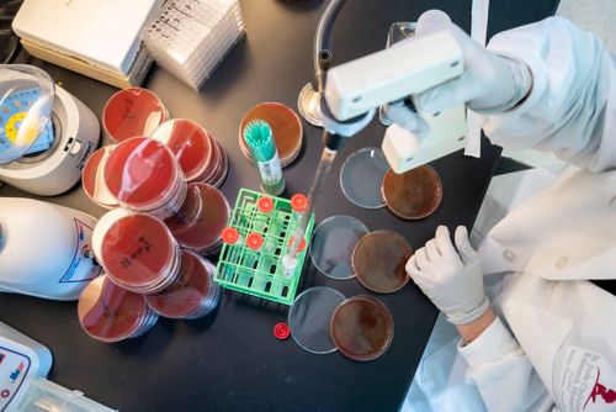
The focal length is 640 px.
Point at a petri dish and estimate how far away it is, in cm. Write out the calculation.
Position in the image: (112, 311)
Edges: (79, 300), (153, 325)
Size in pixels = sqrt((153 - 79)^2 + (325 - 300)^2) = 78 px
Real size ≈ 9.5 cm
Distance = focal length * real size / size in pixels = 640 * 9.5 / 78 = 77.9 cm
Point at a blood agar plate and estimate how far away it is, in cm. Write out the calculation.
Position in the image: (138, 252)
Edges: (99, 222), (173, 280)
Size in pixels = sqrt((173 - 99)^2 + (280 - 222)^2) = 94 px
Real size ≈ 10.6 cm
Distance = focal length * real size / size in pixels = 640 * 10.6 / 94 = 72.2 cm
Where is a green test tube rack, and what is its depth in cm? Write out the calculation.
Position in the image: (269, 255)
Edges: (260, 296), (265, 194)
Size in pixels = sqrt((265 - 260)^2 + (296 - 194)^2) = 102 px
Real size ≈ 12.4 cm
Distance = focal length * real size / size in pixels = 640 * 12.4 / 102 = 77.8 cm
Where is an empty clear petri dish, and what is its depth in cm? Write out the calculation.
Position in the image: (314, 318)
Edges: (308, 350), (320, 286)
Size in pixels = sqrt((320 - 308)^2 + (350 - 286)^2) = 65 px
Real size ≈ 8.3 cm
Distance = focal length * real size / size in pixels = 640 * 8.3 / 65 = 81.7 cm
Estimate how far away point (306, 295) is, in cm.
82.0
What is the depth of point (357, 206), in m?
0.84
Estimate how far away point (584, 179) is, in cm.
78.7
